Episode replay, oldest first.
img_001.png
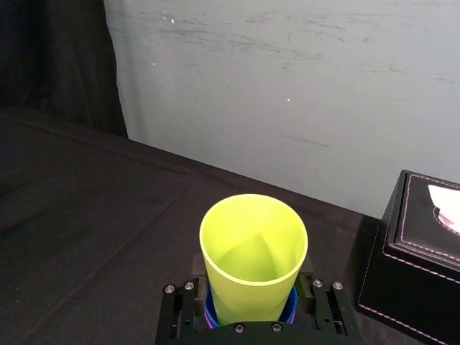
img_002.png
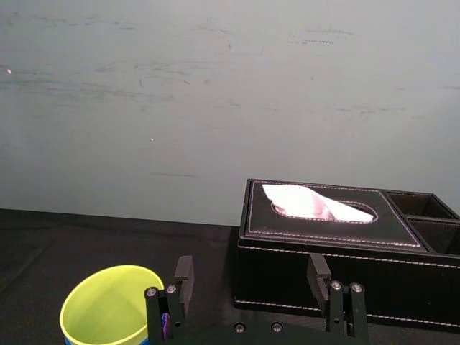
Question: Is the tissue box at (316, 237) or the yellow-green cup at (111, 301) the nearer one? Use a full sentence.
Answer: Measured from the camera, the closer of the tissue box at (316, 237) and the yellow-green cup at (111, 301) is the yellow-green cup.

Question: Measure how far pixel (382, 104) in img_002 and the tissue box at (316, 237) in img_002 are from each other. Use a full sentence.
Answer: The distance separating pixel (382, 104) in img_002 and the tissue box at (316, 237) in img_002 is roughly 43.4cm.

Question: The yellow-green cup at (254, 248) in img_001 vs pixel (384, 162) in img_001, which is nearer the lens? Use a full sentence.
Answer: Of the yellow-green cup at (254, 248) in img_001 and pixel (384, 162) in img_001, the lower depth value goes to the yellow-green cup at (254, 248) in img_001.

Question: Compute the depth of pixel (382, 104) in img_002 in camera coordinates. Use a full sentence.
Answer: From the lens, pixel (382, 104) in img_002 is about 57.3cm away.

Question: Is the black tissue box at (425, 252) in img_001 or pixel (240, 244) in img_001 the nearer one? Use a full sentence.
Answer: Of the two, the black tissue box at (425, 252) in img_001 and pixel (240, 244) in img_001, the one nearest the camera is pixel (240, 244) in img_001.

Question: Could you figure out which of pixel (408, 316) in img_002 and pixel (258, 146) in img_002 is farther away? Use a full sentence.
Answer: Between pixel (408, 316) in img_002 and pixel (258, 146) in img_002, the more distant from the lens is pixel (258, 146) in img_002.

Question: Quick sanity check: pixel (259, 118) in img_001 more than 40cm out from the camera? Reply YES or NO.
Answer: YES

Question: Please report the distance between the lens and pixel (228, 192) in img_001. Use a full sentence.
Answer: Pixel (228, 192) in img_001 lies at roughly 42.3cm from the camera.

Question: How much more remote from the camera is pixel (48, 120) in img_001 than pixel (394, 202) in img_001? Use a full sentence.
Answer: The depth offset of pixel (48, 120) in img_001 relative to pixel (394, 202) in img_001 is 37.0cm.

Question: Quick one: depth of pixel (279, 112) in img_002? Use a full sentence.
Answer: Looking through the camera, pixel (279, 112) in img_002 is about 60.3cm away.

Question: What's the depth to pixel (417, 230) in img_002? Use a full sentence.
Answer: Pixel (417, 230) in img_002 lies at roughly 30.3cm from the camera.

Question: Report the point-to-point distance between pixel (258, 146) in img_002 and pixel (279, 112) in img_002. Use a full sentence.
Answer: Measured in 3D, the distance from pixel (258, 146) in img_002 to pixel (279, 112) in img_002 is 8.7cm.

